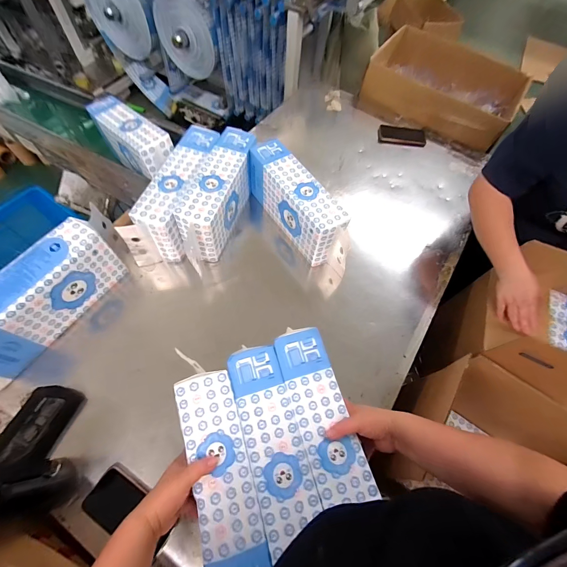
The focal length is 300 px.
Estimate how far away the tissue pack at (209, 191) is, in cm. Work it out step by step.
Edges: (250, 134), (189, 260)
Physical span ~ 37.8 cm
Span in the image = sqrt((250 - 189)**2 + (260 - 134)**2) = 140 px
Distance from the camera = focal length * physical span / span in the image = 300 * 37.8 / 140 = 81.0 cm
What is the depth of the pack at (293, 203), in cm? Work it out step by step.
Edges: (252, 147), (333, 244)
Physical span ~ 34.7 cm
Span in the image = sqrt((333 - 252)**2 + (244 - 147)**2) = 126 px
Distance from the camera = focal length * physical span / span in the image = 300 * 34.7 / 126 = 82.6 cm
